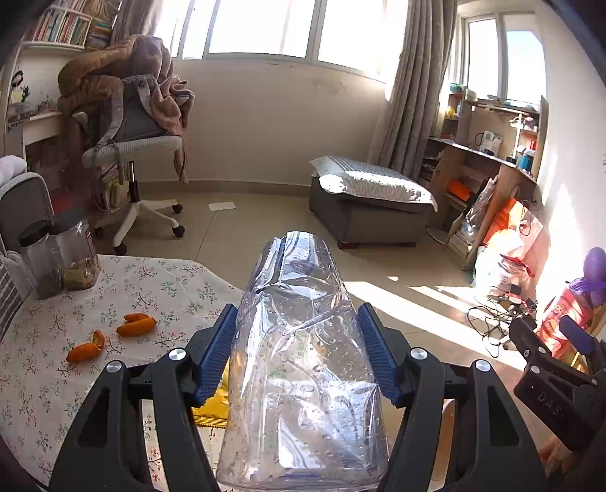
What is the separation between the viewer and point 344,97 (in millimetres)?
1441

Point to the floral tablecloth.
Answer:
[57, 379]

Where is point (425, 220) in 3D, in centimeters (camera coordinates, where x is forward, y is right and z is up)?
(120.3, 73.5, 17.3)

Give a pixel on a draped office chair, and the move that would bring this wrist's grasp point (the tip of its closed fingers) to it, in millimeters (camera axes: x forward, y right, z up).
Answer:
[133,144], offset (561, -664, 462)

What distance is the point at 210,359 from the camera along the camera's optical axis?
0.07 m

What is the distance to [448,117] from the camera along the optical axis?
4.799 feet

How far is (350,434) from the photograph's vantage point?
56 millimetres

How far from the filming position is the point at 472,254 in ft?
3.60

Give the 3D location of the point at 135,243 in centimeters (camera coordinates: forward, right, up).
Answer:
(96.0, -81.3, 3.8)

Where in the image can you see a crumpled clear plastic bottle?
(303,379)

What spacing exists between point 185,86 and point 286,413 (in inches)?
51.80

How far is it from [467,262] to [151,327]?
1490 millimetres

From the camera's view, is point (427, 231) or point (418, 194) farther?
point (427, 231)

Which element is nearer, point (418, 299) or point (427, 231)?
point (418, 299)

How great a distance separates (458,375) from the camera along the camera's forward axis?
0.06m

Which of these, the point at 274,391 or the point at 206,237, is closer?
the point at 274,391

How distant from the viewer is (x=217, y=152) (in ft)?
5.13

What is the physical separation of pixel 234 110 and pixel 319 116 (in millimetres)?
619

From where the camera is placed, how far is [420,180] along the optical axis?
156.9 centimetres

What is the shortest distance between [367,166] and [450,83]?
51.13 inches
